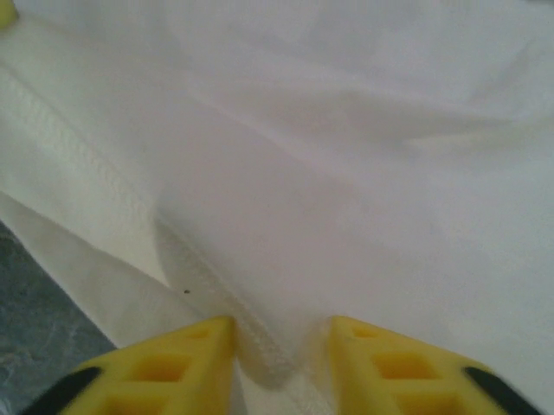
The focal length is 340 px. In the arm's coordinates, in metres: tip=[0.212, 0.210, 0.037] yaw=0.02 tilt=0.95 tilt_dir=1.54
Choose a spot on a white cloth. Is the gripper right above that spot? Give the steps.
White cloth: pixel (316, 160)
Spot straight below the gripper: (276, 341)
Offset right in the picture ≈ 0.018 m
Offset up in the picture ≈ 0.077 m
Picture right, in the arm's axes = (cos(yaw), sin(yaw)) = (cos(0.02), sin(0.02)) = (1.000, 0.020)
Picture up, in the arm's axes = (-sin(yaw), cos(yaw)) = (-0.020, 1.000)
Move = offset right × picture right + offset up × picture up = 0.018 × (1.000, 0.020) + 0.077 × (-0.020, 1.000) = (0.016, 0.077) m
Goal = tip + move = (0.212, 0.210) + (0.016, 0.077) = (0.228, 0.287) m
Length of the move = √(0.016² + 0.077²) = 0.079 m
Lined up (within 0.02 m)? 0.079 ≥ 0.02, so no
